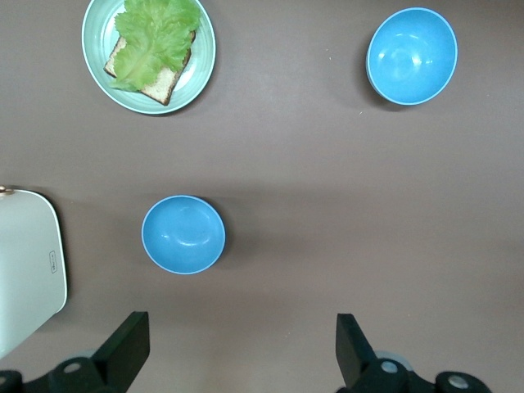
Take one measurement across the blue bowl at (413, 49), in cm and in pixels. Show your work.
Actual size ≈ 13.2 cm
Edges: (373, 37), (451, 75)
Size in pixels = √((451 - 373)² + (75 - 37)²) = 87 px
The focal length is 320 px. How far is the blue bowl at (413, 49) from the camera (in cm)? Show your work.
Depth = focal length · actual size / size in pixels = 320 · 13.2 / 87 = 48.6 cm
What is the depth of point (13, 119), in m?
0.512
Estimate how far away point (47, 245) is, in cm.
50.7
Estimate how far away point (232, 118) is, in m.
0.521
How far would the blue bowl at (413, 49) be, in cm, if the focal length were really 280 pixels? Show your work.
Depth = focal length · actual size / size in pixels = 280 · 13.2 / 87 = 42.5 cm
